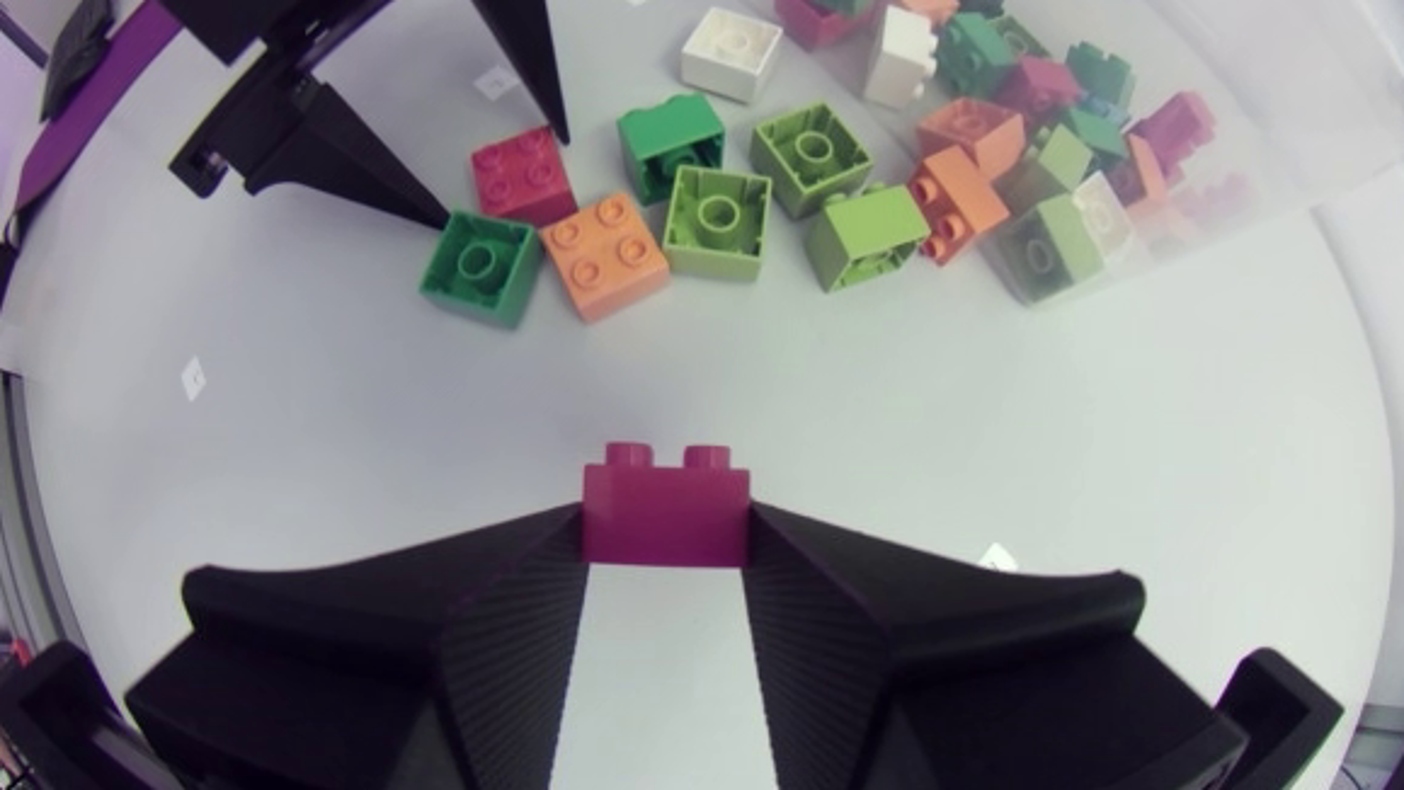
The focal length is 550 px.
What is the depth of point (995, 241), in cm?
17.7
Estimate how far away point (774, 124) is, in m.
0.178
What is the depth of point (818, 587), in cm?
6.0
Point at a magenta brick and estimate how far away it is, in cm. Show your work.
Position in the image: (672, 488)
Edge pixels: (582, 502), (751, 508)
Apparent size = √((751 − 582)² + (508 − 502)²) = 169 px
Physical size ≈ 3.0 cm
Distance from the camera = focal length × physical size / apparent size = 550 × 3.0 / 169 = 9.8 cm
